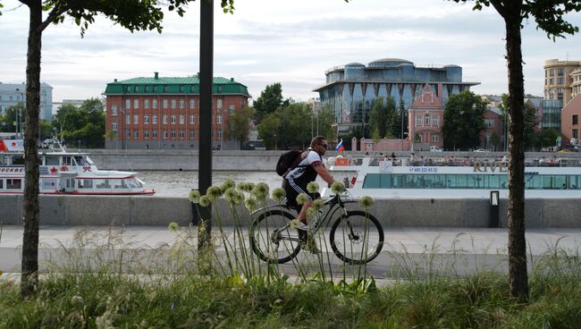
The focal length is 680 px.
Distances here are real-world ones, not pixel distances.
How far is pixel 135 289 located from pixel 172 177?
72.5 metres

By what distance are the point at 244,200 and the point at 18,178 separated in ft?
124

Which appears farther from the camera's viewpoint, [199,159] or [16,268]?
[199,159]

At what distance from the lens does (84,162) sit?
148ft

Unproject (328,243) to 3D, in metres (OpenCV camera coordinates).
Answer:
(0.54, 1.11, 9.54)

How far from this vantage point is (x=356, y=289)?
5508mm

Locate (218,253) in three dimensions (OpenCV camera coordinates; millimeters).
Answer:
(-703, 868, 6609)

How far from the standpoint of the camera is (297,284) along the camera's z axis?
5359mm

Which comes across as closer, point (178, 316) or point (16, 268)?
point (178, 316)

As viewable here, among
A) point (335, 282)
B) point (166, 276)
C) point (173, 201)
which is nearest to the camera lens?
point (166, 276)

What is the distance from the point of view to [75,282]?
5.20m

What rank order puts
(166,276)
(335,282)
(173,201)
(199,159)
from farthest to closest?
(173,201) → (199,159) → (335,282) → (166,276)

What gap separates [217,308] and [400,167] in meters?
31.2

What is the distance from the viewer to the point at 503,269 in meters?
7.49

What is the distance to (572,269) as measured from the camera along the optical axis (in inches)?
222

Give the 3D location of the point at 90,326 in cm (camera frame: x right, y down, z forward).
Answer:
(-131, 106, 443)

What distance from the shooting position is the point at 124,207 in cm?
1266

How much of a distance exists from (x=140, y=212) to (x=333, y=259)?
5.16 m

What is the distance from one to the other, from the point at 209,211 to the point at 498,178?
28.4 meters

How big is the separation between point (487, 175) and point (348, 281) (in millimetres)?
29420

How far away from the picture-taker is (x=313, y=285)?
5.21m

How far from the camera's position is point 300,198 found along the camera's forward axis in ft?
18.7

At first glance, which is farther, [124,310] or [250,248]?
[250,248]
